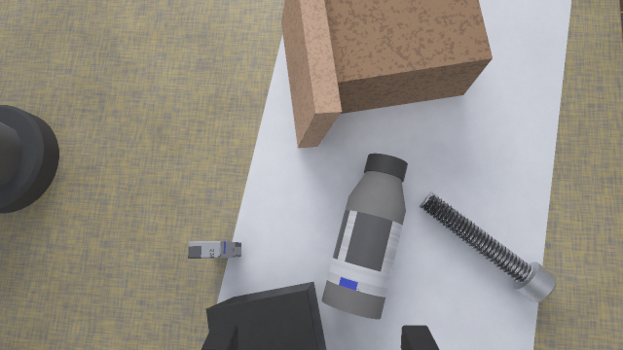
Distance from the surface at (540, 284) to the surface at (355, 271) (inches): 5.0
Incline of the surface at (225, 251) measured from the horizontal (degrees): 89
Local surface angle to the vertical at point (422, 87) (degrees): 0
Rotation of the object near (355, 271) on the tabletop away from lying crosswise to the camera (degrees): 75
